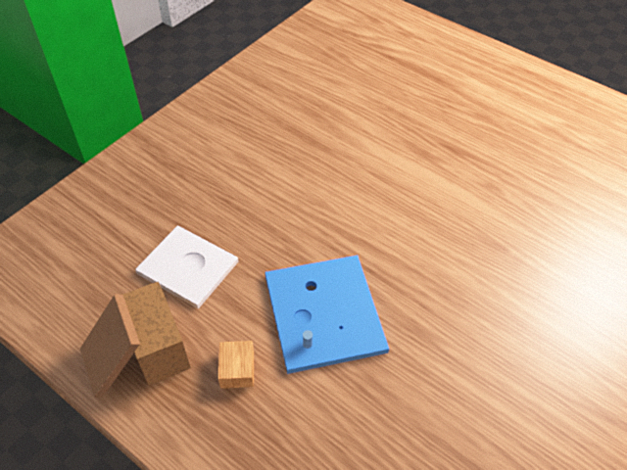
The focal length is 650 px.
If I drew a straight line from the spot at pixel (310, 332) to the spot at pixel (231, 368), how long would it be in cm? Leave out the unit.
9
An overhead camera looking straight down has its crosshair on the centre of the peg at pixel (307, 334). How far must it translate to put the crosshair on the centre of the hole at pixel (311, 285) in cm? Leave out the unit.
8
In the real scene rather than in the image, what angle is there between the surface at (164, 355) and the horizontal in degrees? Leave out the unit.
90
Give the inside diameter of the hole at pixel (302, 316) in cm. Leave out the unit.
2
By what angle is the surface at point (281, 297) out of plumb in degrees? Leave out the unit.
90
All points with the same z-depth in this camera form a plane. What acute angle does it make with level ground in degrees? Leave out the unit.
38
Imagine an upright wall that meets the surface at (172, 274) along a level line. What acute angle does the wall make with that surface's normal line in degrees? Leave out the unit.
0
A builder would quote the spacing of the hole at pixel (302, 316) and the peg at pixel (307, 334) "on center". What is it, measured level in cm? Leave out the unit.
4
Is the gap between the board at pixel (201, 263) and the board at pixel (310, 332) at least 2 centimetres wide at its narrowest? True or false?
True
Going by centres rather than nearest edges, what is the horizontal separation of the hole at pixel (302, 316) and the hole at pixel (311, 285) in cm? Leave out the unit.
4
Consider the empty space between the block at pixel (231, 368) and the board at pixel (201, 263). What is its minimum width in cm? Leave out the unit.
6
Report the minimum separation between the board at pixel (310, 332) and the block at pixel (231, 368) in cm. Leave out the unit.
3
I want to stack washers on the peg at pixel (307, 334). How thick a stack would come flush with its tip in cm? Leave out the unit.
2
